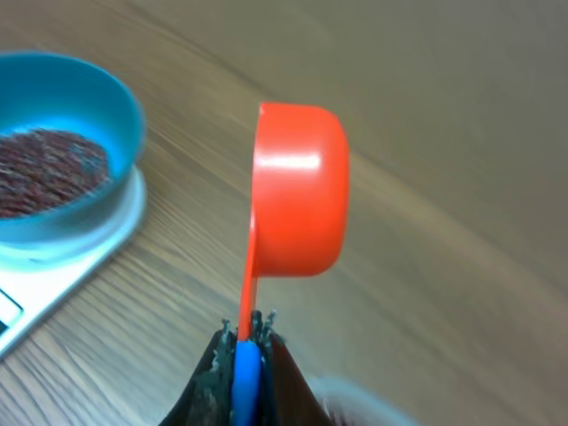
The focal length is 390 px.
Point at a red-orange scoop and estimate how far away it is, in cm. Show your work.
Location: (299, 178)
Opposite edges: (251, 221), (344, 229)
Apparent size = √((344 - 251)² + (229 - 221)²) = 93 px
Actual size ≈ 2.9 cm
Distance from the camera = focal length · actual size / apparent size = 390 · 2.9 / 93 = 12.2 cm
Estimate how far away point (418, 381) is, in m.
0.338
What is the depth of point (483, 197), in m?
0.427
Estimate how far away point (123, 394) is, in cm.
28.8
